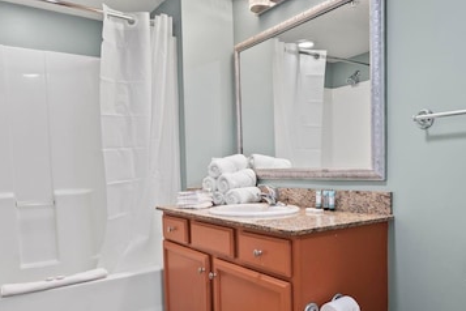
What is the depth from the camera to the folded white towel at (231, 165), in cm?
237.9
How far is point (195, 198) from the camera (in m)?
2.156
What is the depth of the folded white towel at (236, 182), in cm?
230.5
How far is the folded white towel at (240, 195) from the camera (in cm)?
222.8
